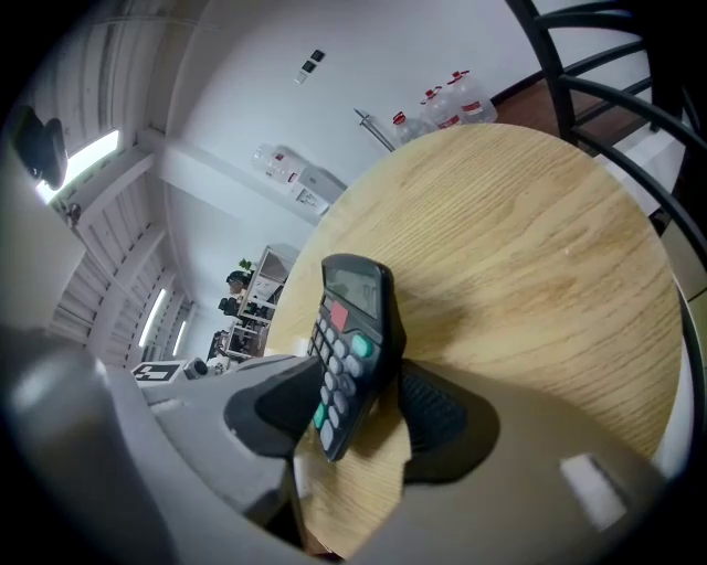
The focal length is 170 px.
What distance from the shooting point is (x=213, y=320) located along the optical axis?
5001mm

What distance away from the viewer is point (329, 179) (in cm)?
159.5

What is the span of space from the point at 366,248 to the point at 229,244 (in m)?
2.963

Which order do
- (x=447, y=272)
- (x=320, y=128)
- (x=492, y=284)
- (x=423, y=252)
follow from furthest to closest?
1. (x=320, y=128)
2. (x=423, y=252)
3. (x=447, y=272)
4. (x=492, y=284)

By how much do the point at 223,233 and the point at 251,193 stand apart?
3.608 ft

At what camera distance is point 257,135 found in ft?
3.746

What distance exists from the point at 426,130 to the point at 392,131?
0.306 m

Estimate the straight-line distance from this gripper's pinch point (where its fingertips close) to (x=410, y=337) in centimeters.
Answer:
4.5

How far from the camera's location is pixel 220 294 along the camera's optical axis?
11.726 feet

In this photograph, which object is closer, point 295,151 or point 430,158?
point 430,158

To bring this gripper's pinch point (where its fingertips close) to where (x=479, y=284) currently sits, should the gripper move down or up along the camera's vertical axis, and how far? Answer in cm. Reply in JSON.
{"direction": "up", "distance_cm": 4.9}

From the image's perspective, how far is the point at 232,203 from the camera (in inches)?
60.53

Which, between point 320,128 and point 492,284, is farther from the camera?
point 320,128

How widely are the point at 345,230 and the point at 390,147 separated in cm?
156.3

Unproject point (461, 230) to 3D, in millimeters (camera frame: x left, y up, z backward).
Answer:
(-79, 37, -115)

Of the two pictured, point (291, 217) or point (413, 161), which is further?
point (291, 217)

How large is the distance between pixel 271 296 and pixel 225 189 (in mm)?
2753

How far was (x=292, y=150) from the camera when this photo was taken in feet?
4.333

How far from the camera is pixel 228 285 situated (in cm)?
324.6

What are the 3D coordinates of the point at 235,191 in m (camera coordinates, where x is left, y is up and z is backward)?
(1.310, 0.919, -1.426)

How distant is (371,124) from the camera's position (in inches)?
45.15

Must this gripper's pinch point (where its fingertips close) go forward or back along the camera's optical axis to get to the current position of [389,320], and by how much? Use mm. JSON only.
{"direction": "back", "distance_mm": 20}

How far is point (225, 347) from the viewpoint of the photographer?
3.197m

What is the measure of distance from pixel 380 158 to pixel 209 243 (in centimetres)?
286.0

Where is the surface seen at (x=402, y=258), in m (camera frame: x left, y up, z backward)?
(-0.041, 0.018, -0.152)

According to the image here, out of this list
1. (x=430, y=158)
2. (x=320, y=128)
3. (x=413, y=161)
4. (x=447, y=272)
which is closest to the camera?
(x=447, y=272)

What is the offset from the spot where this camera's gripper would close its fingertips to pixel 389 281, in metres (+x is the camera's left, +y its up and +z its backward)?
(-0.023, 0.051, 0.018)
